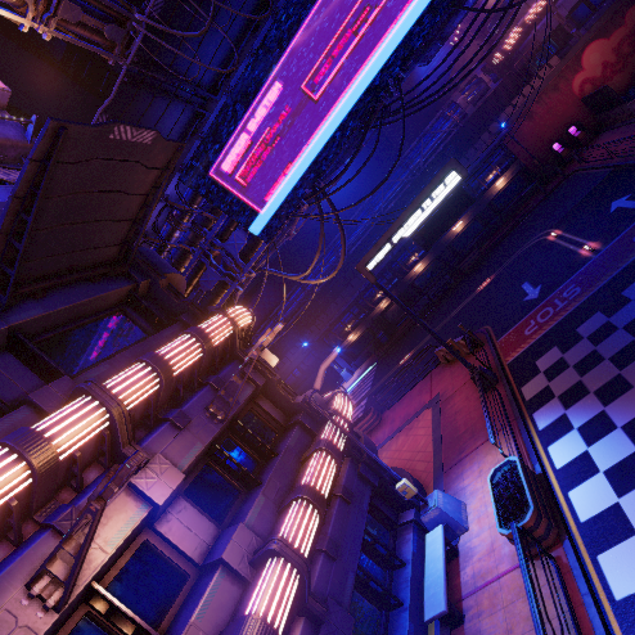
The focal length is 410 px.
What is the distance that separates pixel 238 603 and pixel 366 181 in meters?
54.4

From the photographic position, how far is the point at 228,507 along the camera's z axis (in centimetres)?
978

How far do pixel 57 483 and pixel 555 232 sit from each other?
25930 mm

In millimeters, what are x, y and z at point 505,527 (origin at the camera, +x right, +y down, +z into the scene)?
(4227, 4701, 8982)

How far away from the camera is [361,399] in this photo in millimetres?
33305

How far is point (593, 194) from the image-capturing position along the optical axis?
22.9m

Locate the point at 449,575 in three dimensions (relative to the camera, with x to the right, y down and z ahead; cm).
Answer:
(349, 678, 1064)

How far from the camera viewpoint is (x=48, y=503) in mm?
6968

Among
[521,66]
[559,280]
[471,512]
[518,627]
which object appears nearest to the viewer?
[518,627]

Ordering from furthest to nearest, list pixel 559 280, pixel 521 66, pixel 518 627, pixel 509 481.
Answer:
pixel 521 66 → pixel 559 280 → pixel 509 481 → pixel 518 627

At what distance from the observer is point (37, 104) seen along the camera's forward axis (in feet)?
211

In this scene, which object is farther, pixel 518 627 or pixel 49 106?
pixel 49 106

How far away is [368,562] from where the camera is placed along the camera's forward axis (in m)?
11.2

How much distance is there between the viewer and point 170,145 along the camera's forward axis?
1036cm

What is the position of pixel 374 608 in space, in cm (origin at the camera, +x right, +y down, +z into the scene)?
(146, 733, 1027)

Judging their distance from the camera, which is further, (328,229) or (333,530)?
(328,229)

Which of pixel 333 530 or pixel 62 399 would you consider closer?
pixel 62 399

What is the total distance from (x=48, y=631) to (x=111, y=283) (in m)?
8.19

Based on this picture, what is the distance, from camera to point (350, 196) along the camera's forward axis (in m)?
59.3

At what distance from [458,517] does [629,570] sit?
4705mm

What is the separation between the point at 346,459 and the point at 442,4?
15.4 meters

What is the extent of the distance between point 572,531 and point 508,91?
3876 cm

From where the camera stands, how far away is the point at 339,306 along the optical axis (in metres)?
41.9
